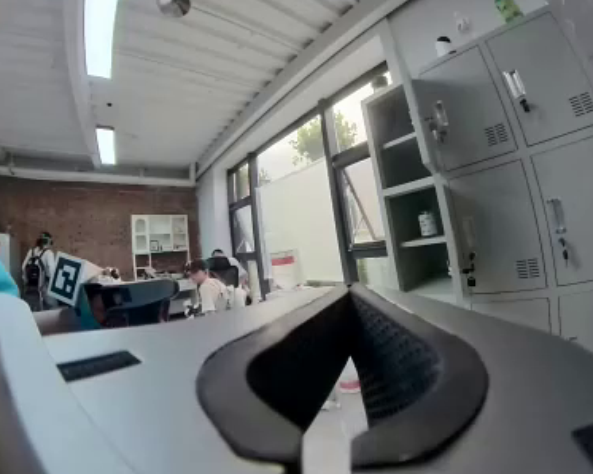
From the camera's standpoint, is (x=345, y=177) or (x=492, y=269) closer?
(x=492, y=269)

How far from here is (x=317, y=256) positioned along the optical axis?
2590 millimetres

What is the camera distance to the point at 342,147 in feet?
7.030

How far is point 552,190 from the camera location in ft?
1.473

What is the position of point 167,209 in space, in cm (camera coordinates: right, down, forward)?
(-244.8, -42.3, 449.9)

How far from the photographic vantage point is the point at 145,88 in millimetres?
2124

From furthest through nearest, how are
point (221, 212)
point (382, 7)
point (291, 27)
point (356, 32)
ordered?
point (221, 212)
point (291, 27)
point (356, 32)
point (382, 7)

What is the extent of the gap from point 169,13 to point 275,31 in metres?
0.926

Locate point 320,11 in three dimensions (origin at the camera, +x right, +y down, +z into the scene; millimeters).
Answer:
(97, -1694, 1323)

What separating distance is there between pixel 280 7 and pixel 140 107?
6.945ft

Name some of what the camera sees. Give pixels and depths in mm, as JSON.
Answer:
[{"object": "lockers", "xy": [515, 169], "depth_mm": 526}]

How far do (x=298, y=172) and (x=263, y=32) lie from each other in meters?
1.523

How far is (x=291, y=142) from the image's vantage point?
2.827 meters

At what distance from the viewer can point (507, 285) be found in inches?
24.09

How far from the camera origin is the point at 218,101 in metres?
2.548

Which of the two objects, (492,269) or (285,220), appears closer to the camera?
(492,269)

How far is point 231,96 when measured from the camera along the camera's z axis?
247.8cm

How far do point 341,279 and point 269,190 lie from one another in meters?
1.610
